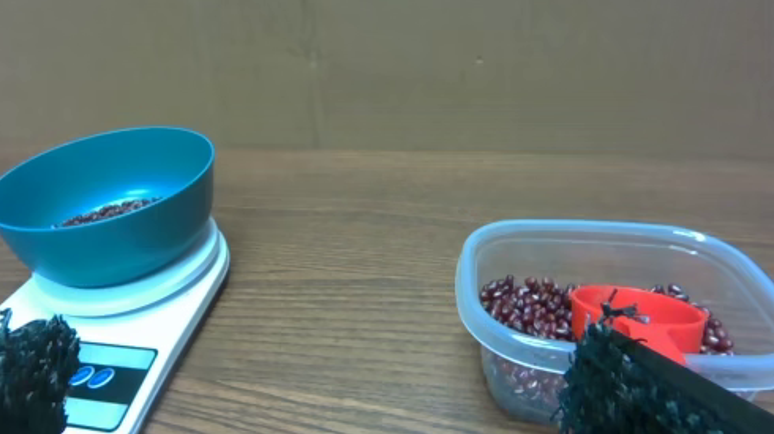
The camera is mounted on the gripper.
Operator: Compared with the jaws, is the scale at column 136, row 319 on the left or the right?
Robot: left
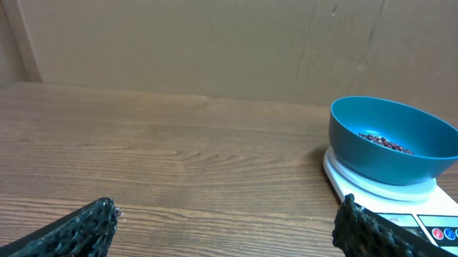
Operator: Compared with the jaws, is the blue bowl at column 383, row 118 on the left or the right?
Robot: right
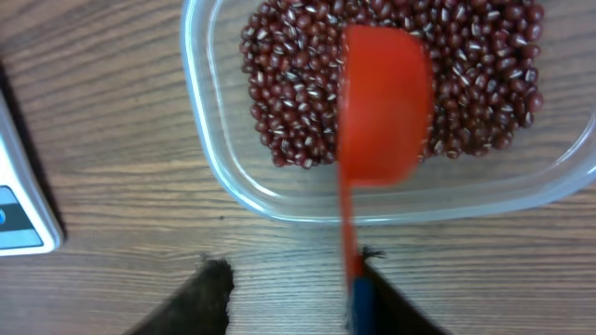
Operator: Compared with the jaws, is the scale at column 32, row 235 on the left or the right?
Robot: left
